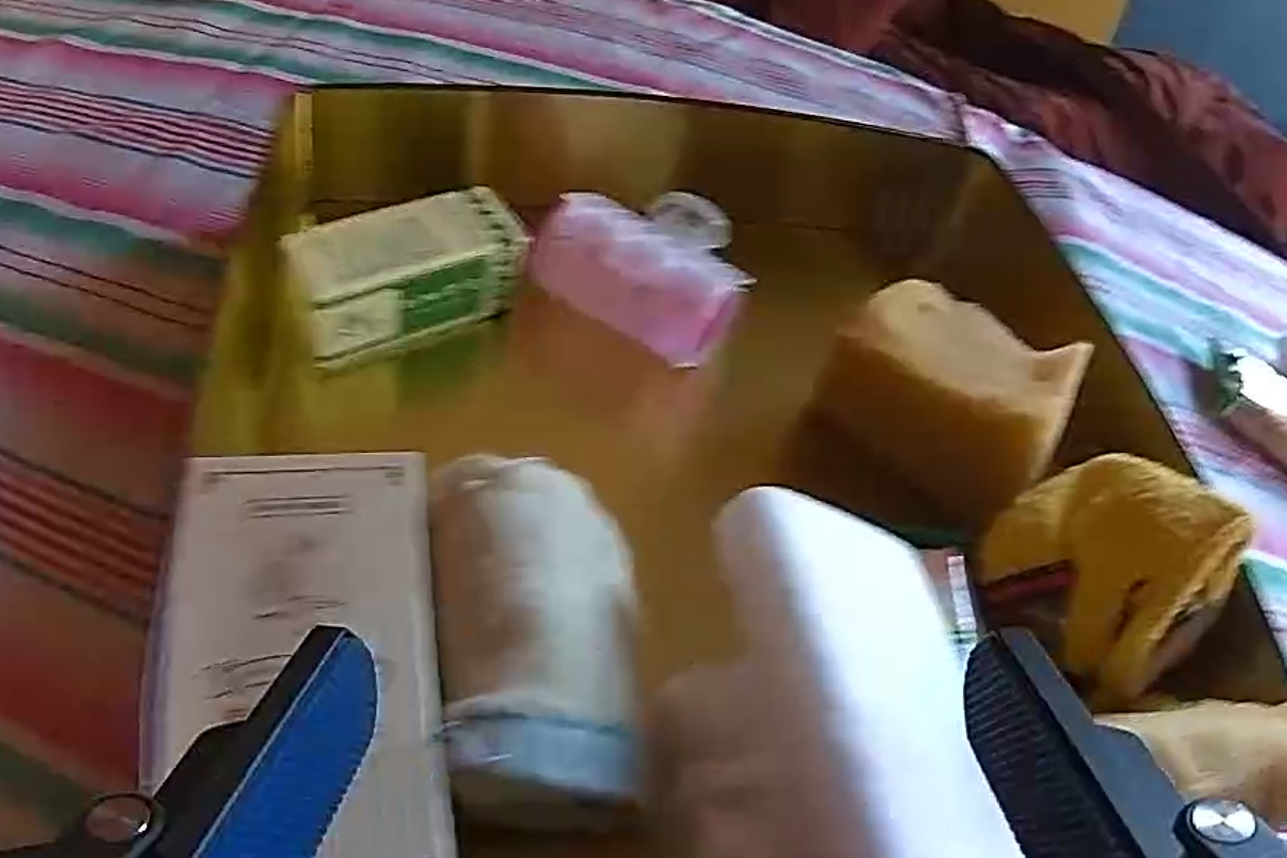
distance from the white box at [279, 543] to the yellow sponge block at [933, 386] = 18 cm
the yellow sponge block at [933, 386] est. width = 7 cm
